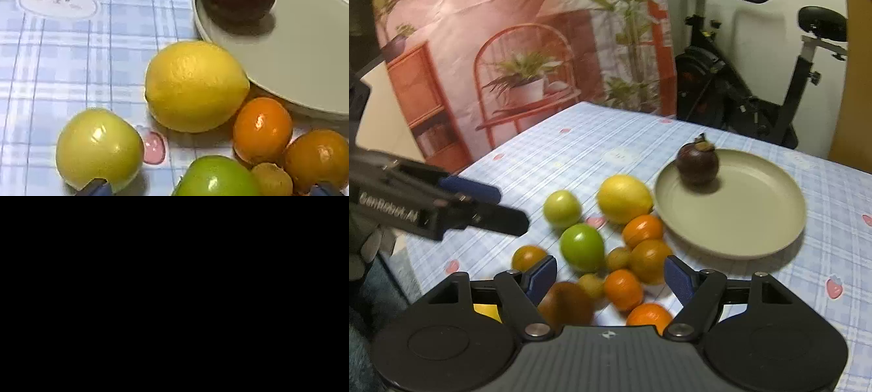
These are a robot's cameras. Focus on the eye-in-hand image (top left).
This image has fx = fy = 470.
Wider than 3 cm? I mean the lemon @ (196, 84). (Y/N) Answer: Y
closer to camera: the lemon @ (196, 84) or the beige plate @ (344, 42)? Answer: lemon
